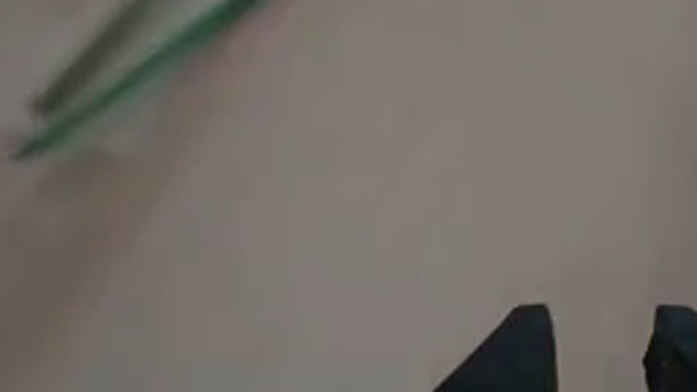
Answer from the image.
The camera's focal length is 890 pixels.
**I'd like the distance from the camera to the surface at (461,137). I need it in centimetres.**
17.6 centimetres

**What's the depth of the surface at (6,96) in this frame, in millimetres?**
232 millimetres

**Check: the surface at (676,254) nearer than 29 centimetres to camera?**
yes

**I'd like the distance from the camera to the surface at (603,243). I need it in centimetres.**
15.2 centimetres

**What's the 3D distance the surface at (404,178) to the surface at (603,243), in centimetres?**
4.3 centimetres

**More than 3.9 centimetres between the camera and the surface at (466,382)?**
yes

